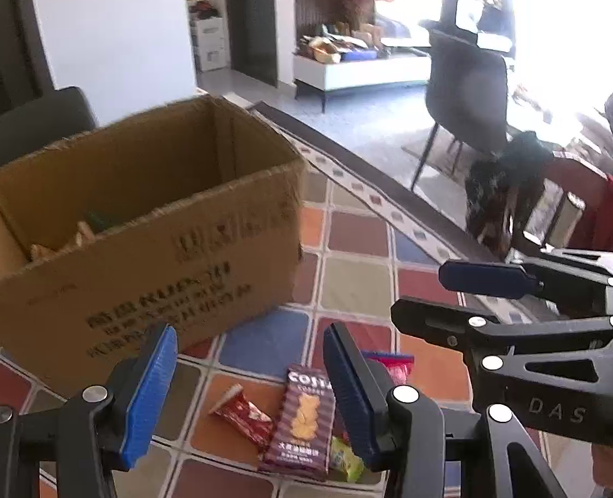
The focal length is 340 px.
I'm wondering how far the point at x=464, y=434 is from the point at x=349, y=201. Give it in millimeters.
366 mm
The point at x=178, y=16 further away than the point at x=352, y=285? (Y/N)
Y
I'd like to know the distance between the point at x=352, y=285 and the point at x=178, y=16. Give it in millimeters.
1331 mm
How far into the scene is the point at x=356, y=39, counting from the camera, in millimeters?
2200 mm
